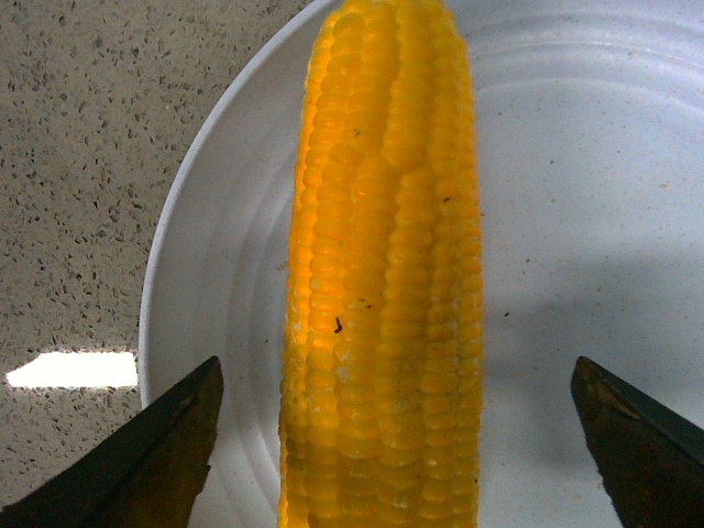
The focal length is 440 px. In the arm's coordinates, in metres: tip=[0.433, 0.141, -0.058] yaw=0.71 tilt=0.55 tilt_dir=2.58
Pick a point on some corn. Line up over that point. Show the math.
Corn: at (382, 382)
Going straight down, the gripper lands at: (386, 367)
Gap right in the image ≈ 0.001 m
Gap up in the image ≈ 0.001 m
Image right, in the arm's axes = (cos(yaw), sin(yaw)) = (cos(0.71), sin(0.71)) = (0.758, 0.652)
Image up, in the arm's axes = (-sin(yaw), cos(yaw)) = (-0.652, 0.758)
Move = gap right * image right + gap up * image up = 0.001 * (0.758, 0.652) + 0.001 * (-0.652, 0.758) = (0.000, 0.001) m
Target = tip + move = (0.433, 0.141) + (0.000, 0.001) = (0.433, 0.142) m
Length of the move = sqrt(0.000^2 + 0.001^2) = 0.001 m
Lined up before moving (within 0.02 m)? 0.001 < 0.02, so yes
